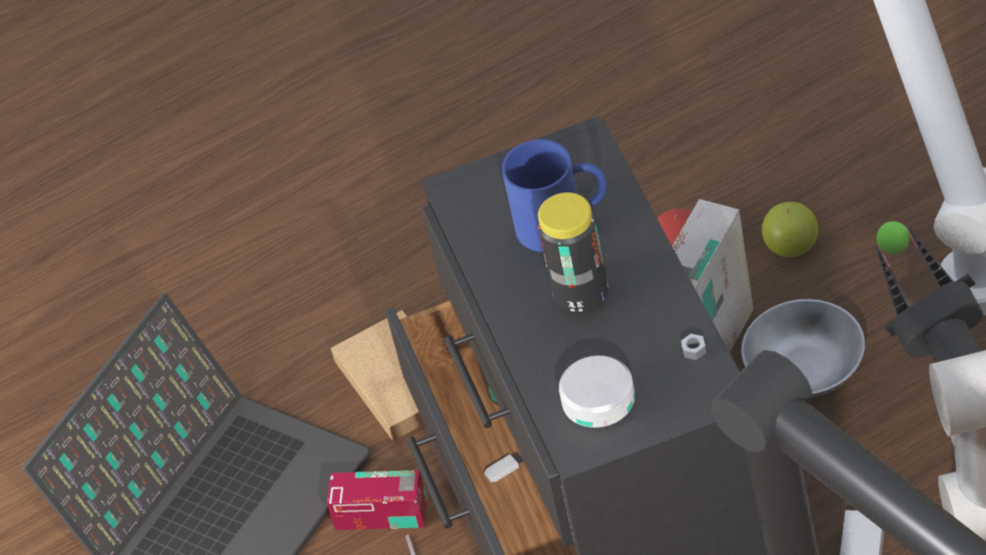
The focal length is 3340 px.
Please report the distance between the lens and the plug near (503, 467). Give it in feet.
13.8 feet

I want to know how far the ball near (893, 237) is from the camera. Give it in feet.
14.3 feet

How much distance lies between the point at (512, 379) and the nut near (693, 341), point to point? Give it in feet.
0.7 feet

